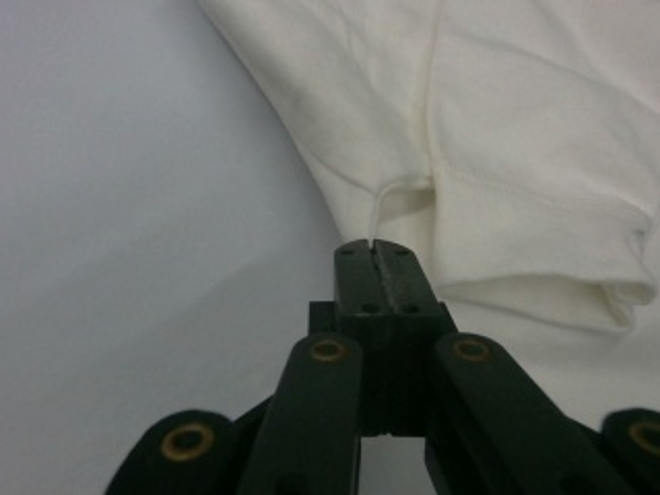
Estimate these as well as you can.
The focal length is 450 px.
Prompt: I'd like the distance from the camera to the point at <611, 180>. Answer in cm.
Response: approximately 16.2 cm

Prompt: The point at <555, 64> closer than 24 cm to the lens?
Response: yes

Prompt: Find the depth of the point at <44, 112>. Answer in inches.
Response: approximately 5.9 in

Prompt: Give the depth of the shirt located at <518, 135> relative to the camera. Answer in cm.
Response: approximately 16.3 cm

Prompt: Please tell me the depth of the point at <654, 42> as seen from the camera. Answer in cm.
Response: approximately 19.1 cm

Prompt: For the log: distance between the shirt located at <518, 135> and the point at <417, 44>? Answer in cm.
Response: approximately 5.2 cm

